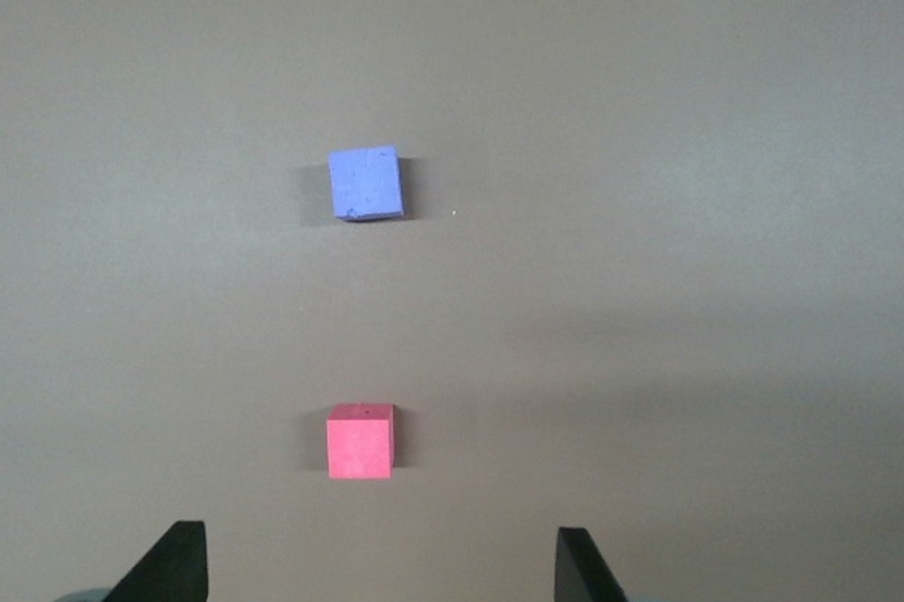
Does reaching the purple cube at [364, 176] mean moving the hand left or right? left
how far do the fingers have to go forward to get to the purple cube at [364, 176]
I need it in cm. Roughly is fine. about 39 centimetres
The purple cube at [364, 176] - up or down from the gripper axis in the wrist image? up
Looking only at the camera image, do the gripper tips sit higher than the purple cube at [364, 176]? no
